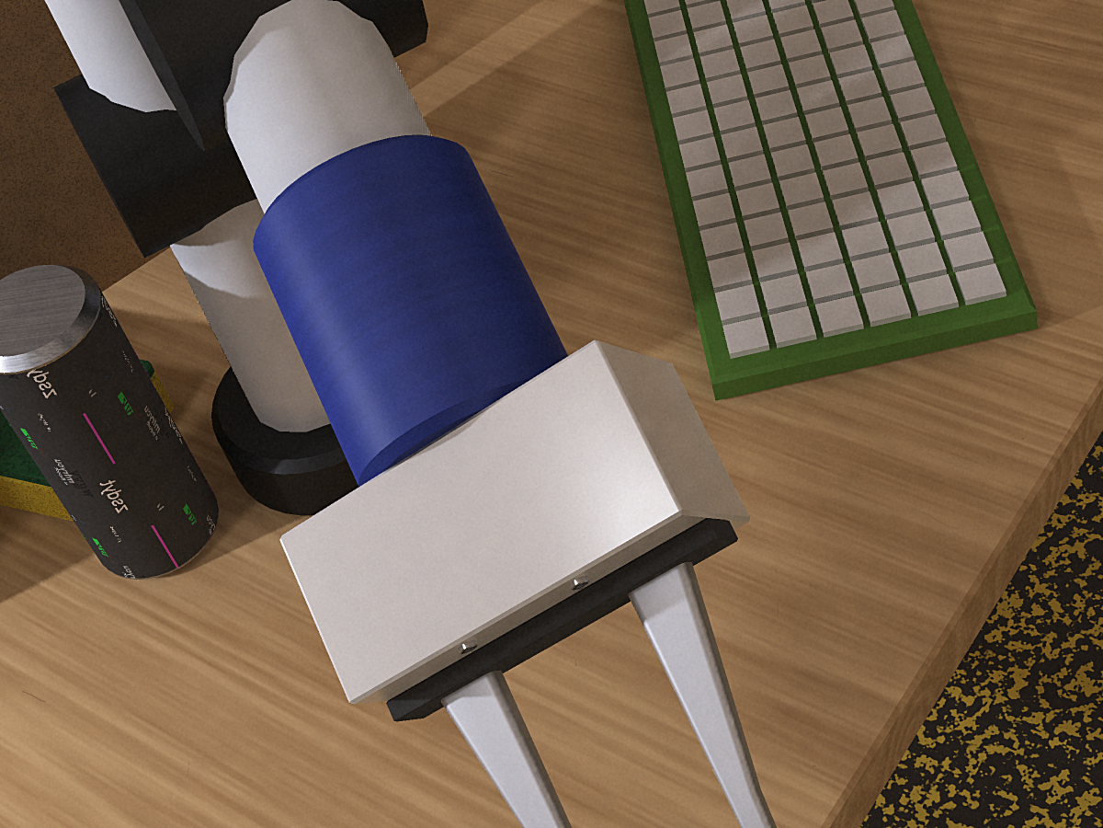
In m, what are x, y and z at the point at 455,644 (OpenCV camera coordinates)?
(-0.023, 0.056, 0.459)

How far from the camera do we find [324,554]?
476 millimetres

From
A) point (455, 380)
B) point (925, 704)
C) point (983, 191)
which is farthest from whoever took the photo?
point (983, 191)

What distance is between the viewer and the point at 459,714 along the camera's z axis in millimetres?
479

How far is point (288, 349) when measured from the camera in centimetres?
71.0

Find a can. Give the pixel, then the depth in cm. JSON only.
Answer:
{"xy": [98, 425], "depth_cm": 68.7}

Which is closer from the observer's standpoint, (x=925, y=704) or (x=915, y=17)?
(x=925, y=704)

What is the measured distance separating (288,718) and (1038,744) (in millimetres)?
810

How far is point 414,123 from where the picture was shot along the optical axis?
0.501 metres

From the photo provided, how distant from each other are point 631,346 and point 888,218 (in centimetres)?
11.9

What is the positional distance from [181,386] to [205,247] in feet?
0.553

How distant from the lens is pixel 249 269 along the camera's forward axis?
678 mm

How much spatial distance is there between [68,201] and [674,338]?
281 mm

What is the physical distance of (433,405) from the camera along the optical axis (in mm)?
459

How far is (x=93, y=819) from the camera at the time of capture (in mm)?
688

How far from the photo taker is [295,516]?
762 mm

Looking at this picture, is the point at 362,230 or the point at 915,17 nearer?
the point at 362,230

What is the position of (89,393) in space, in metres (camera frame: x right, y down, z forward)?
(-0.167, -0.007, 0.677)
